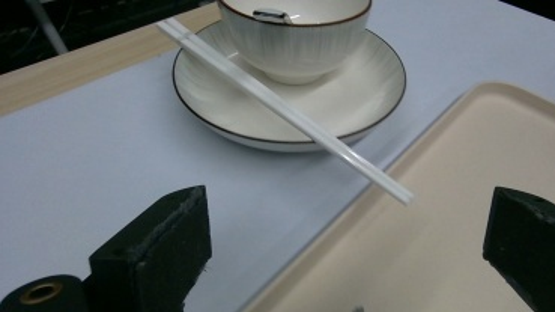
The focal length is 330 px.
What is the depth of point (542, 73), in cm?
33.4
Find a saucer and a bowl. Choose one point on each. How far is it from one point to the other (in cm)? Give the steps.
Saucer: at (348, 101), depth ≈ 27.4 cm
Bowl: at (295, 36), depth ≈ 21.4 cm
Difference across the image ≈ 4.9 cm
Depth difference = 27.4 − 21.4 = 6.0 cm
Straight-line distance = √(difference across the image² + depth difference²) = √(4.9² + 6.0²) = 7.7 cm
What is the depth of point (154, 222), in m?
0.071
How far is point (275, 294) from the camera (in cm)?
17.2
